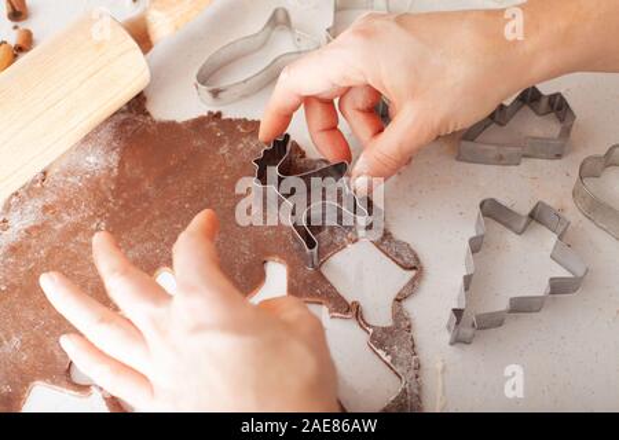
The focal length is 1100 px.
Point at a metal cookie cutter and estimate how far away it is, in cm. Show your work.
Pixel: (515, 304)
Opposite edges: (450, 343), (560, 215)
Size in pixels = √((560 - 450)² + (343 - 215)²) = 169 px
Actual size ≈ 6.8 cm
Depth = focal length · actual size / size in pixels = 1100 · 6.8 / 169 = 44.3 cm
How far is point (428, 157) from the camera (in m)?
0.479
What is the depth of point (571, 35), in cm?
43.9
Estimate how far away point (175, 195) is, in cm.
47.1
